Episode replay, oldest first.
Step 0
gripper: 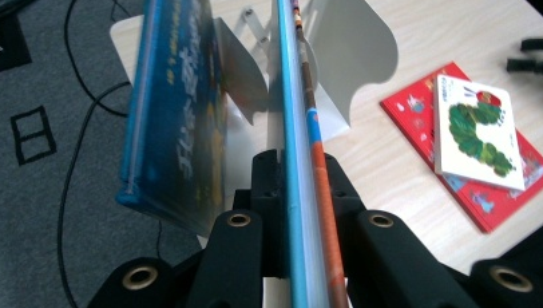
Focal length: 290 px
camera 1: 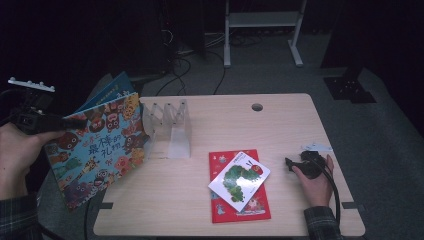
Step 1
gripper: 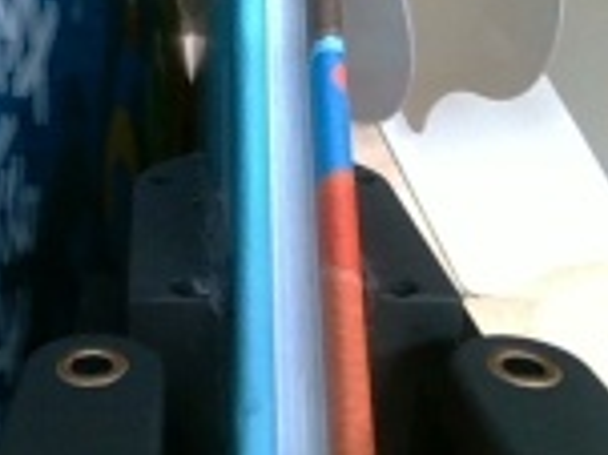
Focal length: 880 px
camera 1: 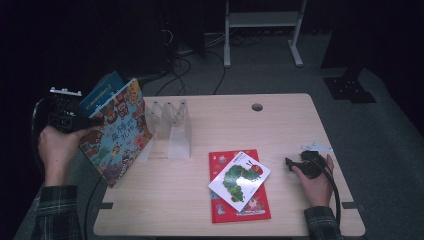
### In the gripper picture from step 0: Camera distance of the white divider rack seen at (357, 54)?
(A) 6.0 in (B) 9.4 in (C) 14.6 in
C

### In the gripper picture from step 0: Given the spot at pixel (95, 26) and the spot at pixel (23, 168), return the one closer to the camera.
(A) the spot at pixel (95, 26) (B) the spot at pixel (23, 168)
B

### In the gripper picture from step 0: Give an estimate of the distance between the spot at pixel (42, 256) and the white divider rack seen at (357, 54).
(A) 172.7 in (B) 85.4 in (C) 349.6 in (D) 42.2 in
D

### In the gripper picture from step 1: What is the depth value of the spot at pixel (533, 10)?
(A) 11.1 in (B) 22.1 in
A

